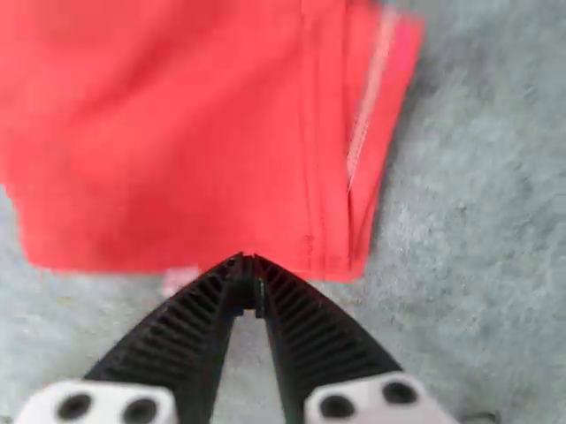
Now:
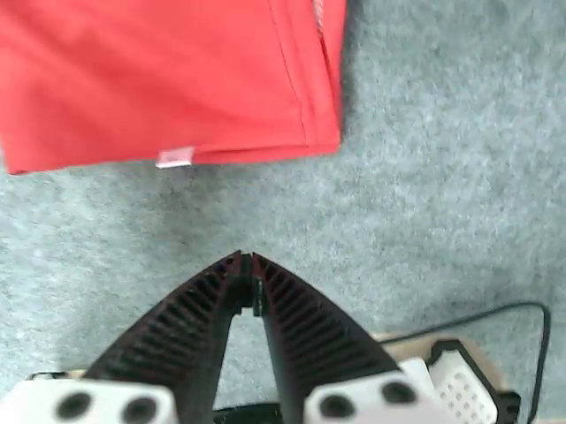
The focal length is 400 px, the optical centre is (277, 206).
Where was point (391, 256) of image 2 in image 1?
hidden
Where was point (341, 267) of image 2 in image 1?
hidden
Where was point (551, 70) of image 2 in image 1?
[562, 248]
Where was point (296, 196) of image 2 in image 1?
hidden
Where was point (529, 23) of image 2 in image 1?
[555, 207]
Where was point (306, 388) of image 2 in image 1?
on the gripper
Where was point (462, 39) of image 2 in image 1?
[494, 208]
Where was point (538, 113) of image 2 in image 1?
[541, 280]
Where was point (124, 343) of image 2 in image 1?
on the gripper
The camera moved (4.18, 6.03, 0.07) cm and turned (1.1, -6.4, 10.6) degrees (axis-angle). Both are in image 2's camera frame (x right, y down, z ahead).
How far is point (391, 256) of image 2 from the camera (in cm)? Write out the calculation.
Match in image 1: hidden, so can't triangulate
Estimated depth ~ 23.7 cm
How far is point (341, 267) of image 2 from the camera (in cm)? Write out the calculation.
Match in image 1: hidden, so can't triangulate
Estimated depth ~ 24.3 cm
